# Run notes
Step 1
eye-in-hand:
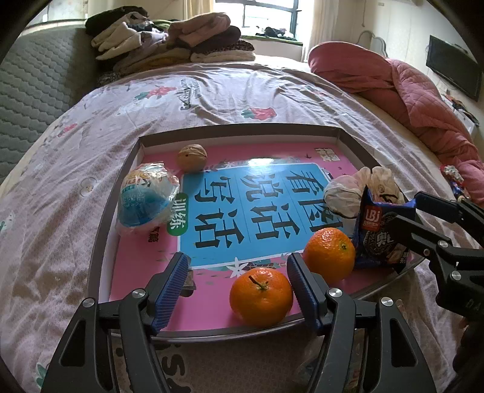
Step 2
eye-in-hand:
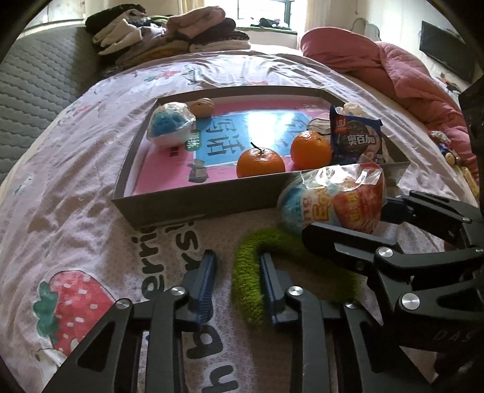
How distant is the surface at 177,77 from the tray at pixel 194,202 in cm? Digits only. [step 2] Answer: 45.0
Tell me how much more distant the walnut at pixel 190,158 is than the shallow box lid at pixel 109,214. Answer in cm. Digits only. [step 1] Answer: 5.4
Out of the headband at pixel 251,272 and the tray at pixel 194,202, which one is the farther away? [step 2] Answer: tray
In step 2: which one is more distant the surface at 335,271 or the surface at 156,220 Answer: surface at 156,220
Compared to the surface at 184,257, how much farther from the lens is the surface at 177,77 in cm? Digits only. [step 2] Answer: 26.8
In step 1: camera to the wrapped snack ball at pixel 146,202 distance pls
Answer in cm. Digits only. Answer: 12.4
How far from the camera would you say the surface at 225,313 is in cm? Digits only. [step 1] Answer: 11.4
